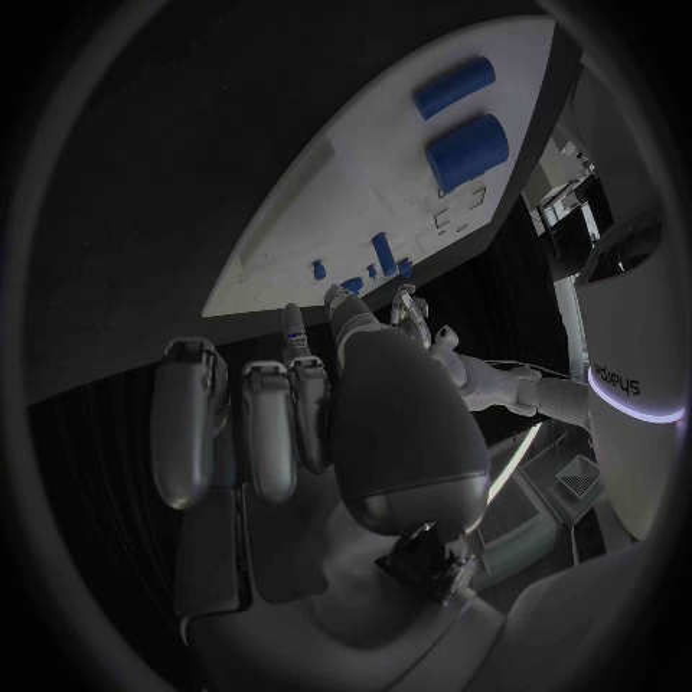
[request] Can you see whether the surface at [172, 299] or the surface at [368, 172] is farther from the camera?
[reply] surface at [172, 299]
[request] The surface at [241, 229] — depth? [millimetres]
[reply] 135
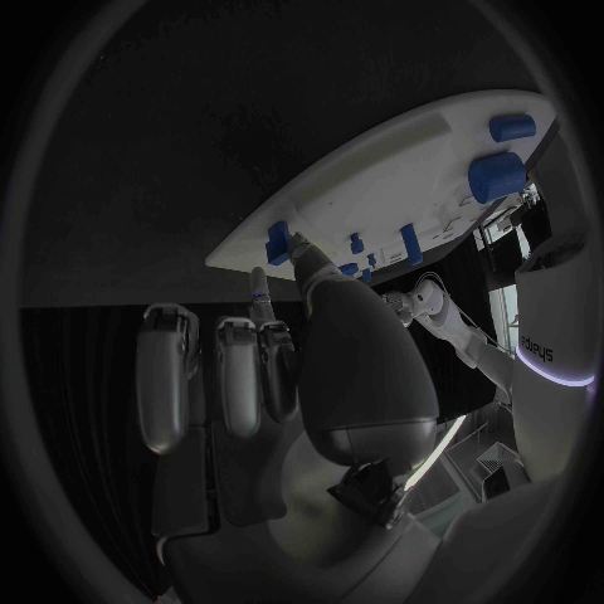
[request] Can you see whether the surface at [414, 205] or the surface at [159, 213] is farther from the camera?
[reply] surface at [414, 205]
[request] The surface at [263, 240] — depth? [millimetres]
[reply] 158
